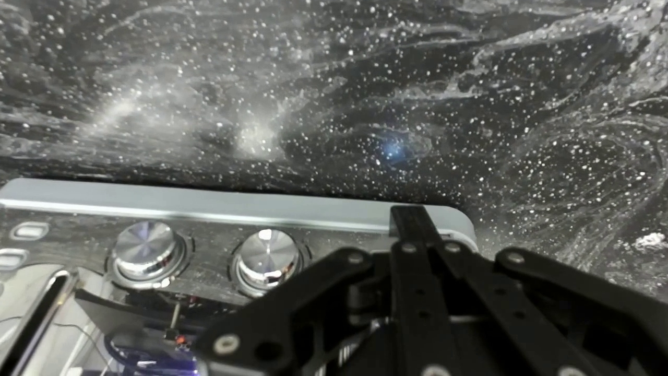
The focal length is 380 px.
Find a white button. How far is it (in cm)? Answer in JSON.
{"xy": [31, 230], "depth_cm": 19.0}
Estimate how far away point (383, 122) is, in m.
0.191
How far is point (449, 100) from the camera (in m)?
0.181
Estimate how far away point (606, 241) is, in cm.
23.9
